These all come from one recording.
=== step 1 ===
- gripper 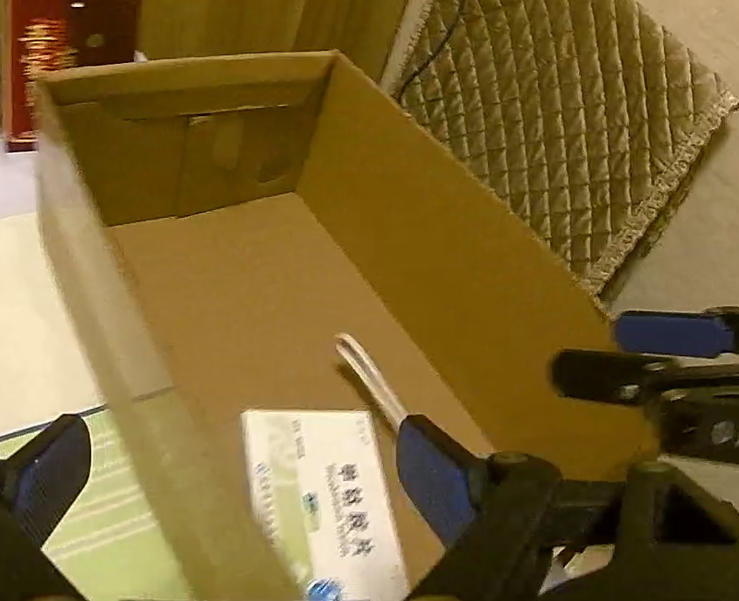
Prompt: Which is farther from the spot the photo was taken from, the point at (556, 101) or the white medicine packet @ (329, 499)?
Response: the point at (556, 101)

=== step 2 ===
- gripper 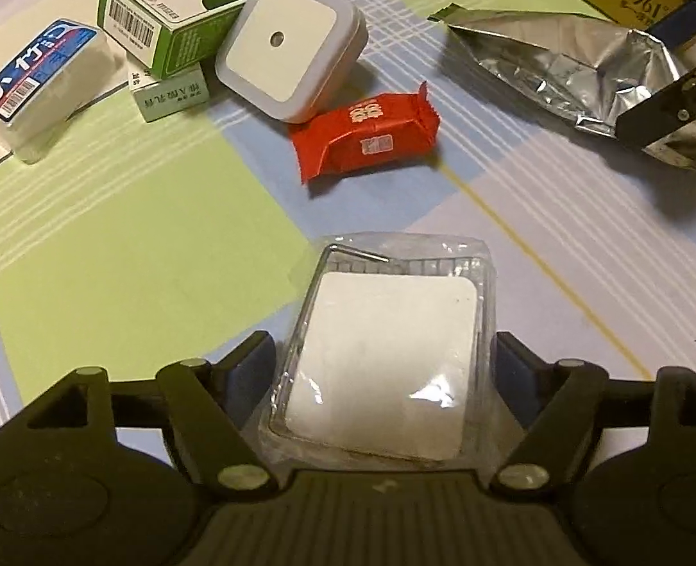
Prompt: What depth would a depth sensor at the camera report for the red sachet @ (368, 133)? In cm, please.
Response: 19.7 centimeters

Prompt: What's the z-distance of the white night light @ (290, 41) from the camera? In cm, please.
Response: 20.2 centimeters

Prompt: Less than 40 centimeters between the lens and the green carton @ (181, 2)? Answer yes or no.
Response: yes

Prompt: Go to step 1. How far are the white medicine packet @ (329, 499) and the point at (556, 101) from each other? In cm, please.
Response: 57.2 centimeters

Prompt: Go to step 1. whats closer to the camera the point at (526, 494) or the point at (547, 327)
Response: the point at (526, 494)

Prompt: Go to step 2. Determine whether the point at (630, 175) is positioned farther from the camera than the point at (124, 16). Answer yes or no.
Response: yes

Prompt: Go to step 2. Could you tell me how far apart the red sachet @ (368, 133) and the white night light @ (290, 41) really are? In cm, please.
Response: 6.1 centimeters

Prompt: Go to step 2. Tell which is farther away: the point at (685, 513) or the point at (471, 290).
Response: the point at (471, 290)

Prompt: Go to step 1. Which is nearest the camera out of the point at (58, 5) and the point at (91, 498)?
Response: the point at (91, 498)

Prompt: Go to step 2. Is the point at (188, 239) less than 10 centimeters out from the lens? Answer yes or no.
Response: no

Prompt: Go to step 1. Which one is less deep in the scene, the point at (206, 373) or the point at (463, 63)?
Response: the point at (206, 373)

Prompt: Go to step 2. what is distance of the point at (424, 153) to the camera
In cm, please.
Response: 22.1 centimeters

